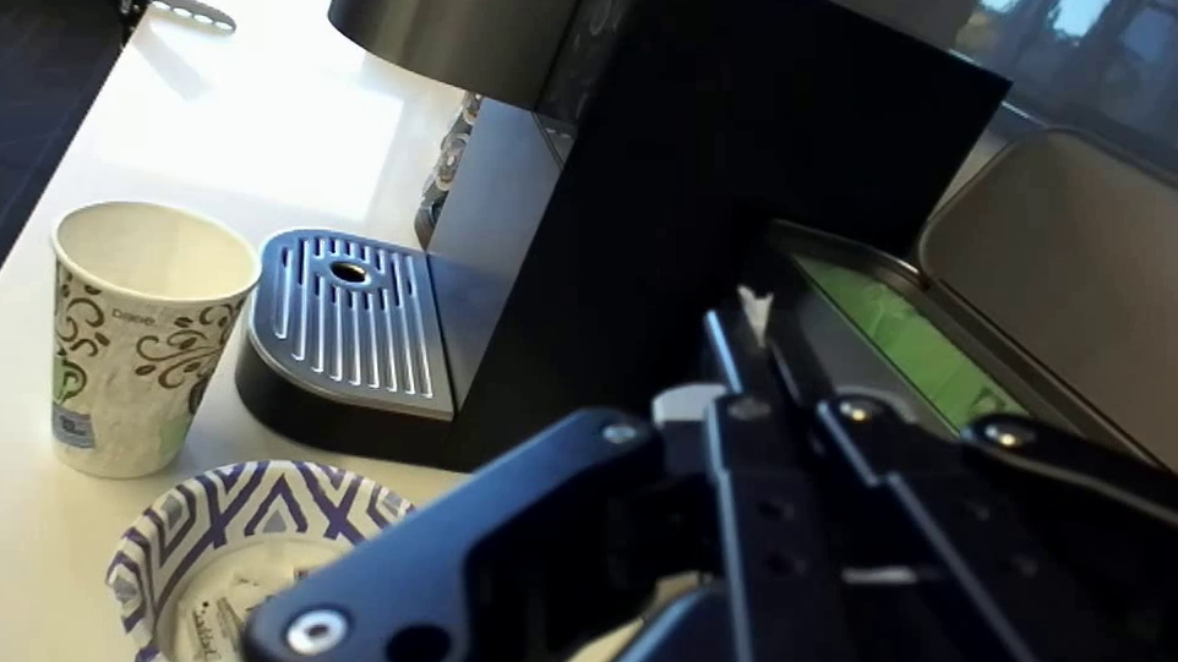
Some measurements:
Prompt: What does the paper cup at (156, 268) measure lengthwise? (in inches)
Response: 5.1 inches.

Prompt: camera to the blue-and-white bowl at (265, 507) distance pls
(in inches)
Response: 16.9 inches.

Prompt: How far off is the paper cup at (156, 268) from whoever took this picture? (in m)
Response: 0.452 metres.

